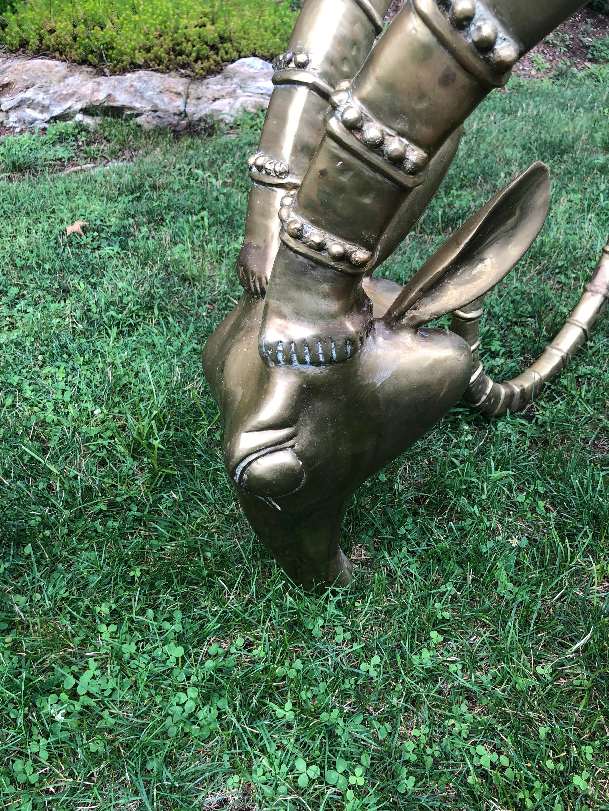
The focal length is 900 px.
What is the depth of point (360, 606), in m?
1.393
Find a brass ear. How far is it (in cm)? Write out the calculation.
Location: (477, 251)
Endpoints: (391, 323), (548, 183)
Span in pixels = √((548 - 391)² + (323 - 183)²) = 210 px
Actual span ≈ 25.0 cm
Distance from the camera = focal length × actual span / span in pixels = 900 × 25.0 / 210 = 107.1 cm
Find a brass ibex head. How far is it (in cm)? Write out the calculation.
Location: (359, 393)
Endpoints: (245, 510), (547, 173)
Span in pixels = √((547 - 245)² + (510 - 173)²) = 453 px
Actual span ≈ 54.4 cm
Distance from the camera = focal length × actual span / span in pixels = 900 × 54.4 / 453 = 108.1 cm
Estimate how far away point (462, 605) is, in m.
1.402
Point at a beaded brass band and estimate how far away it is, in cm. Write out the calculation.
Location: (320, 242)
Endpoints: (279, 216), (362, 271)
Span in pixels = √((362 - 279)² + (271 - 216)²) = 100 px
Actual span ≈ 10.7 cm
Distance from the camera = focal length × actual span / span in pixels = 900 × 10.7 / 100 = 96.3 cm
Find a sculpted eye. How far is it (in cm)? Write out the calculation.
Location: (274, 474)
Endpoints: (239, 483), (302, 466)
Span in pixels = √((302 - 239)² + (483 - 466)²) = 65 px
Actual span ≈ 7.6 cm
Distance from the camera = focal length × actual span / span in pixels = 900 × 7.6 / 65 = 105.2 cm
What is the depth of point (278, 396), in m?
1.024
